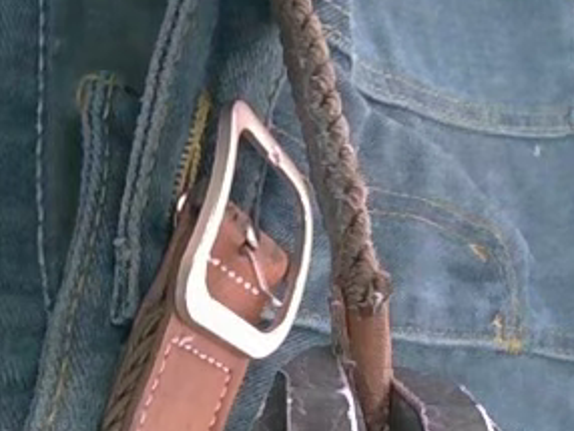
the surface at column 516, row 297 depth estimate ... 25.6 centimeters
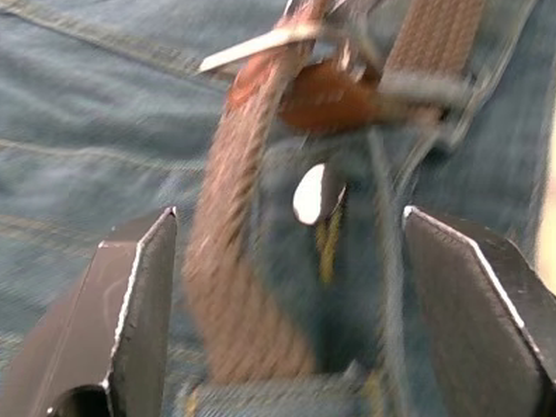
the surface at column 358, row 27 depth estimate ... 15.4 centimeters
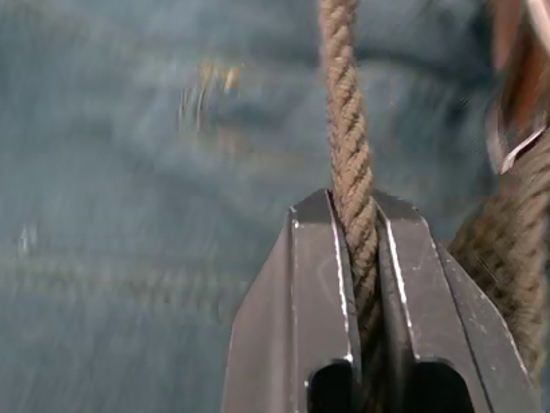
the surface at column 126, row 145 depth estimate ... 16.4 centimeters
